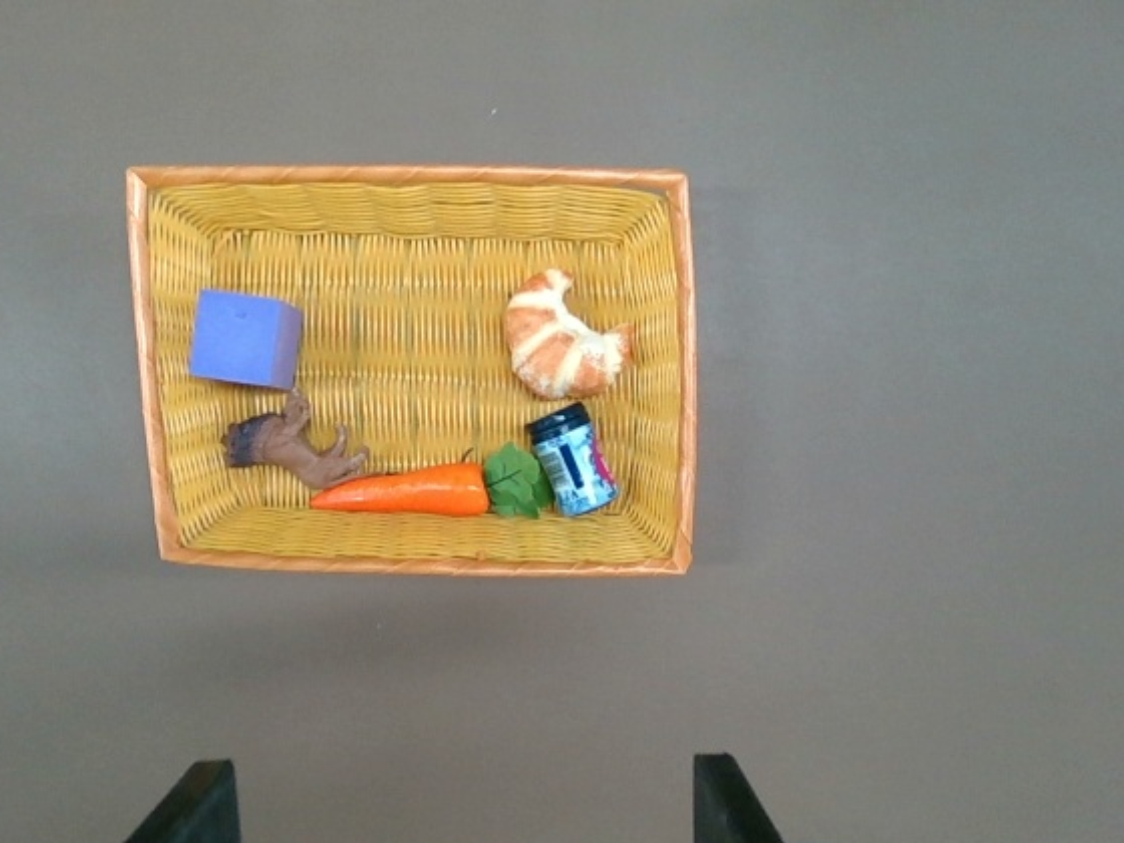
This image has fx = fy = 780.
The estimated width of the yellow basket near (402, 261) is 393 mm.
